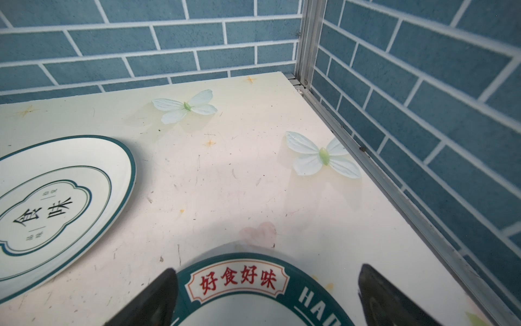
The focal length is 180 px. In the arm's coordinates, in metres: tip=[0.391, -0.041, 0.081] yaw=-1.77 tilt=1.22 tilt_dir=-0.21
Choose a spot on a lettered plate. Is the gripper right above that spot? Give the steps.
Lettered plate: pixel (67, 179)
Where the gripper would land: (262, 303)
Offset right in the image ≈ -0.231 m
Offset up in the image ≈ 0.117 m
Image right, in the arm's axes = (cos(yaw), sin(yaw)) = (cos(-1.77), sin(-1.77)) = (-0.198, -0.980)
Image up, in the arm's axes = (-sin(yaw), cos(yaw)) = (0.980, -0.198)
Move = offset right × image right + offset up × image up = -0.231 × (-0.198, -0.980) + 0.117 × (0.980, -0.198) = (0.160, 0.203) m
Target = tip + move = (0.391, -0.041) + (0.160, 0.203) = (0.551, 0.162) m
Distance to move = √(0.160² + 0.203²) = 0.258 m
Lined up (within 0.02 m)? 0.258 ≥ 0.02, so no
